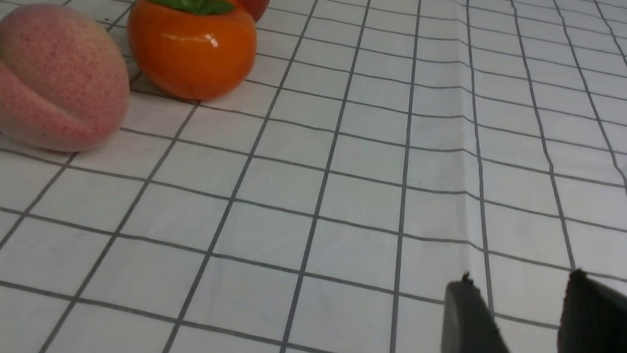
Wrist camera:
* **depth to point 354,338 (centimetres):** 24.0
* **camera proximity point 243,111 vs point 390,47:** point 243,111
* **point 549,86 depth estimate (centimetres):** 43.3
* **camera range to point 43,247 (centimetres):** 26.0
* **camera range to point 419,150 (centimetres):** 35.0
